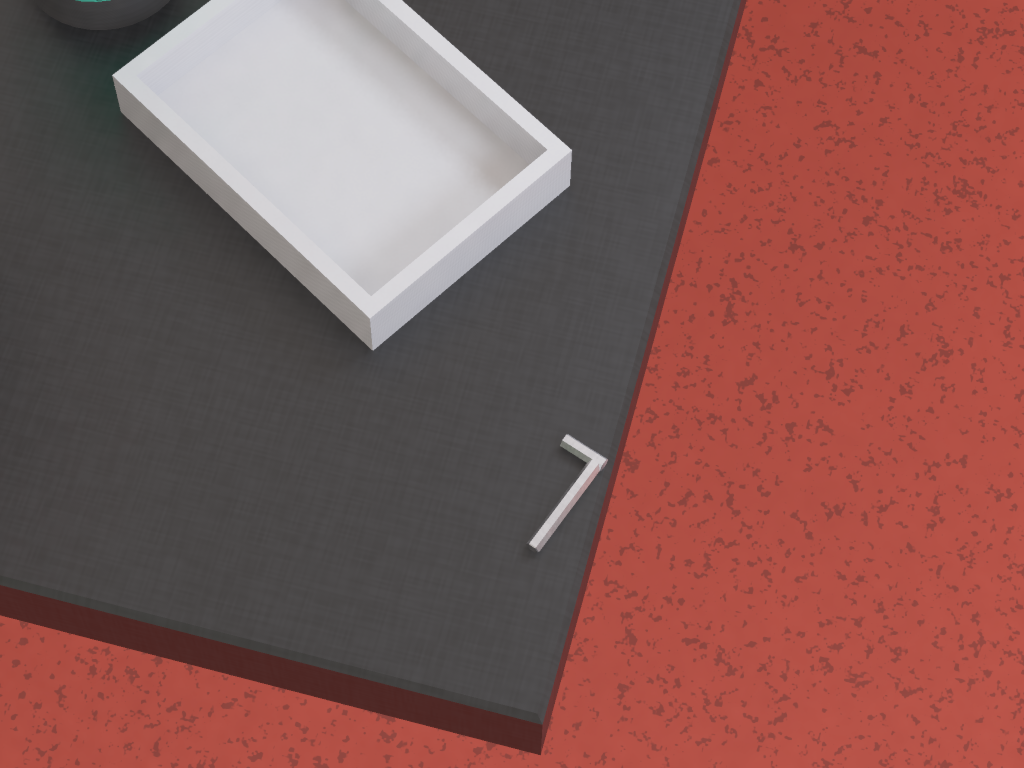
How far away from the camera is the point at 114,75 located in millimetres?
745

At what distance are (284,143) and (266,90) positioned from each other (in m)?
0.019

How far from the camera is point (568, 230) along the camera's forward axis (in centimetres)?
74.7

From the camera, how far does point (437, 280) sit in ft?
2.390

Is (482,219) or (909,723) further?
(909,723)

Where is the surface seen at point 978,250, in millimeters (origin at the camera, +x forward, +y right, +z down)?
(1540, 279, -80)

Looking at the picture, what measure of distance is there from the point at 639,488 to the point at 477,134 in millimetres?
729

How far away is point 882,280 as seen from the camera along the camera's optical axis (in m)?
1.530

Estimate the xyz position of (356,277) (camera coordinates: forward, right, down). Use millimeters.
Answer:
(736, -44, -30)

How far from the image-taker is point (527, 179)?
0.731m

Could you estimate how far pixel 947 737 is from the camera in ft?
4.611

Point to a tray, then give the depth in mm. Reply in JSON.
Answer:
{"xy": [346, 146], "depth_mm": 755}

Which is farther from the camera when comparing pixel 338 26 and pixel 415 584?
pixel 338 26

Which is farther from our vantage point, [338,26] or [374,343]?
[338,26]

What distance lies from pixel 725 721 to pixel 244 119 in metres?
0.727

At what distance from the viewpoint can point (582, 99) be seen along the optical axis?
76.6 cm

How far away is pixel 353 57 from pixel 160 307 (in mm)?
98

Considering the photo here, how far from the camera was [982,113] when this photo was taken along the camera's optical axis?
1582mm
